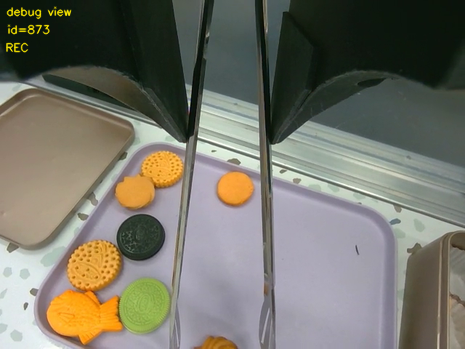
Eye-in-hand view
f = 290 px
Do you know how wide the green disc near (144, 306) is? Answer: About 0.044 m
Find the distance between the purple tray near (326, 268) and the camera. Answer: About 0.284 m
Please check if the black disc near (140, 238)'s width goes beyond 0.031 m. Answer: Yes
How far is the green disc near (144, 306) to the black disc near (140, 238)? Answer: About 0.062 m
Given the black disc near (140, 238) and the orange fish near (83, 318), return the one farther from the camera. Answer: The black disc
